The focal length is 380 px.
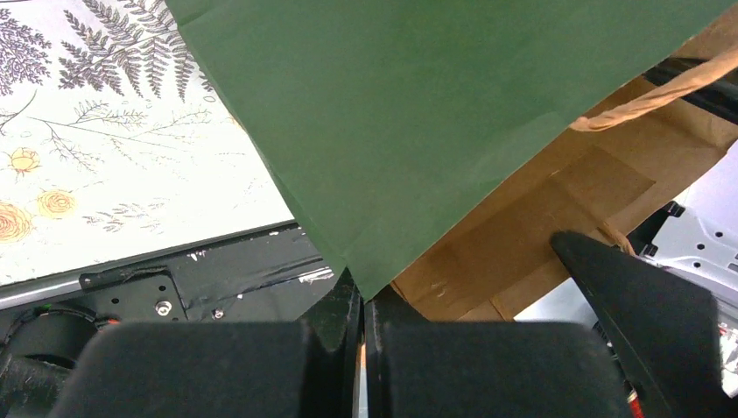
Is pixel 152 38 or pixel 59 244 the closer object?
pixel 152 38

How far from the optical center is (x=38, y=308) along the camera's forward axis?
0.318 m

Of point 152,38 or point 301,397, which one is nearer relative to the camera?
point 301,397

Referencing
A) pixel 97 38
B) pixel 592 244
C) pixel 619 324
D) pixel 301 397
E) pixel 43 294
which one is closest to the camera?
pixel 301 397

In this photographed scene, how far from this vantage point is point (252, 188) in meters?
0.364

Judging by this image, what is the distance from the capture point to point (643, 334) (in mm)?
155

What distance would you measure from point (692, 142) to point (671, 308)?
0.101 meters

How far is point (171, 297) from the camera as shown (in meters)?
0.373

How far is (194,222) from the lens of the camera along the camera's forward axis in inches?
13.98

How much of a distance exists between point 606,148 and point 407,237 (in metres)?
0.175

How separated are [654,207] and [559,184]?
48 mm

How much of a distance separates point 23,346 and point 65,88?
19.3 centimetres

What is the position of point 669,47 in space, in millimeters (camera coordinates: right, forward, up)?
(103, 128, 55)

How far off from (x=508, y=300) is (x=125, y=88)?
1.033 ft

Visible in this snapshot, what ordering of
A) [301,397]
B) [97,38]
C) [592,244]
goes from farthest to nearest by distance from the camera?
[97,38], [592,244], [301,397]

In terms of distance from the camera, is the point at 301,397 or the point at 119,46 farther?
the point at 119,46

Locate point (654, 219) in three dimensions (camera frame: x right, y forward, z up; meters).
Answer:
(0.306, 0.398, -0.011)

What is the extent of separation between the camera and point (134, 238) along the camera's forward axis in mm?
339

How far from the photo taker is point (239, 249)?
381 millimetres

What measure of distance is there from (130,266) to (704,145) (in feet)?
1.438

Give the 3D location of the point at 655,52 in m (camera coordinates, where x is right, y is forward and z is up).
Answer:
(0.099, 0.129, 0.054)

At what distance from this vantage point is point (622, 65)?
0.130 m

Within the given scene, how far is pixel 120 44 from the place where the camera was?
0.928 ft
